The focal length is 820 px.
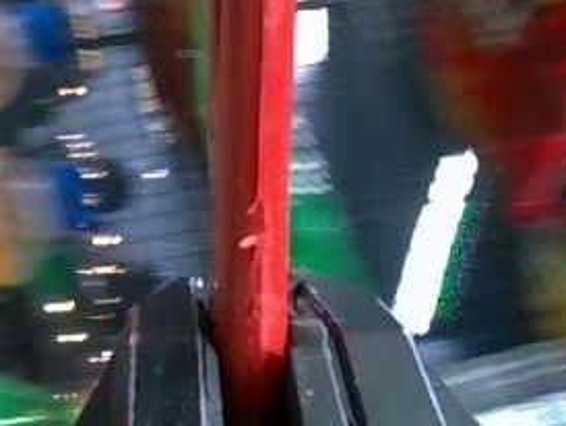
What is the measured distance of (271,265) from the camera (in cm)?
7.3

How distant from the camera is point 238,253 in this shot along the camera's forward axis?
0.073 m

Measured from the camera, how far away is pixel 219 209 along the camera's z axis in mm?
74

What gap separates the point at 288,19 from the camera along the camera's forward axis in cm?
7.1

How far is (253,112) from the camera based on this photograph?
7.1cm

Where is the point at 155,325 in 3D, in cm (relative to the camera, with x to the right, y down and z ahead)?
(-1.2, 1.1, 7.7)

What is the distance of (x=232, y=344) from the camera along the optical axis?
0.243 ft

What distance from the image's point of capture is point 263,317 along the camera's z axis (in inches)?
2.89

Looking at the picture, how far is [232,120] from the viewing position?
0.072 meters

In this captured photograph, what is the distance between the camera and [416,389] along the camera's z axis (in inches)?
2.85
